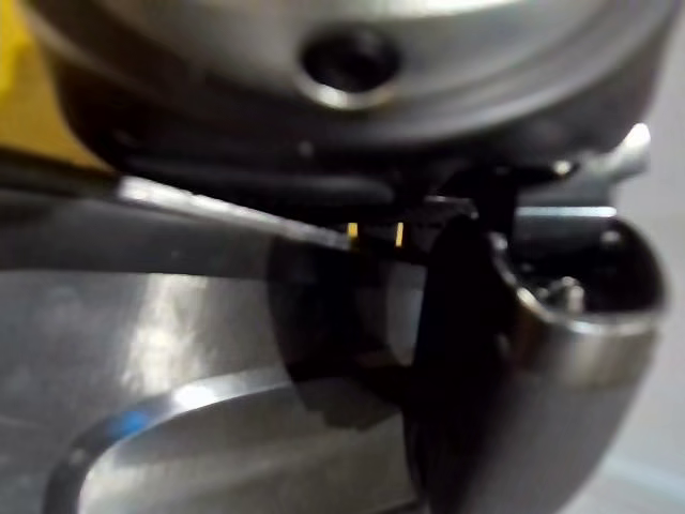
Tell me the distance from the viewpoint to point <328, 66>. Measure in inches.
Roughly 1.7 in
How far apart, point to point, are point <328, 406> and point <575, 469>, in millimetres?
Roughly 50 mm
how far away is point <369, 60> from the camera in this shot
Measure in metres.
Roughly 0.043 m
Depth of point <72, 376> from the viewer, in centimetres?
Roughly 5.4 cm
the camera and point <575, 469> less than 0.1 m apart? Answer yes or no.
Yes
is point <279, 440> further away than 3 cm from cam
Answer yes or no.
Yes
